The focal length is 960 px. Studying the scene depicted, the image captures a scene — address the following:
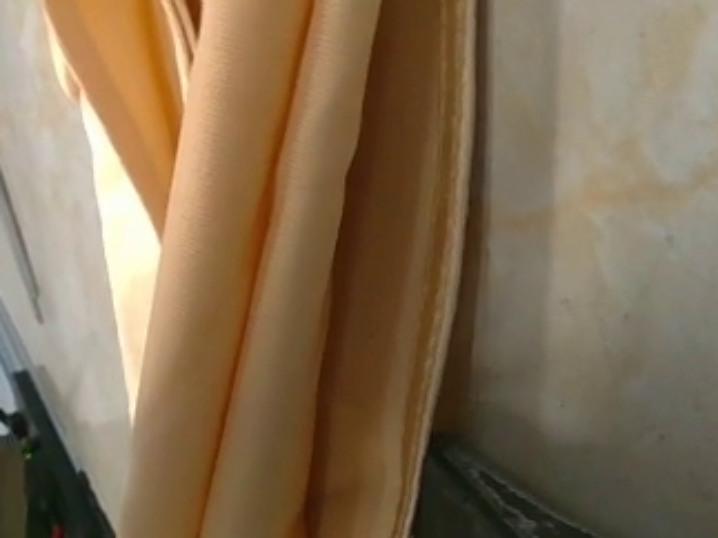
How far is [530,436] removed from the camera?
0.420ft

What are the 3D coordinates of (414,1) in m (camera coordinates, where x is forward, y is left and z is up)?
(0.122, -0.006, 0.033)

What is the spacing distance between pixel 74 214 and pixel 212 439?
0.838ft

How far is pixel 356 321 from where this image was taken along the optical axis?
137 mm

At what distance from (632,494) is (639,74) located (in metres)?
0.05

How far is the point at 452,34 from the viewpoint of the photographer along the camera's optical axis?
0.390ft

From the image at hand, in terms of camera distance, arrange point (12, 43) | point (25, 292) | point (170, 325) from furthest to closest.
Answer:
1. point (25, 292)
2. point (12, 43)
3. point (170, 325)

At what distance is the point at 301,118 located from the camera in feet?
0.40

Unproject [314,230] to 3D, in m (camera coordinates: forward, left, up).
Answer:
(0.125, 0.006, 0.005)

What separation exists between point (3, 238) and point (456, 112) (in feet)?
1.70

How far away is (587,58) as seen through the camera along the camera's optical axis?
10.5 centimetres

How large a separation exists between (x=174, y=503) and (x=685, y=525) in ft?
0.22

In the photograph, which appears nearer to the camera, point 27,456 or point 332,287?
point 332,287

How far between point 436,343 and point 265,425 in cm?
2.6

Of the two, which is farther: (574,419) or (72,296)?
(72,296)

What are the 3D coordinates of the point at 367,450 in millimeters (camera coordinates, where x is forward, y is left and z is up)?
(138, -1, -26)

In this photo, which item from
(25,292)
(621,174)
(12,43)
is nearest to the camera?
(621,174)

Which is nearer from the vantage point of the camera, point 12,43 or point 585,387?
point 585,387

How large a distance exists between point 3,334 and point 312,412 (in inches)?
24.69

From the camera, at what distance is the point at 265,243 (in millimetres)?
128

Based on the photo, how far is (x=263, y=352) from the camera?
0.13 meters

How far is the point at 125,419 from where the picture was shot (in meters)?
0.36

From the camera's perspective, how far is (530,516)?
0.11 m
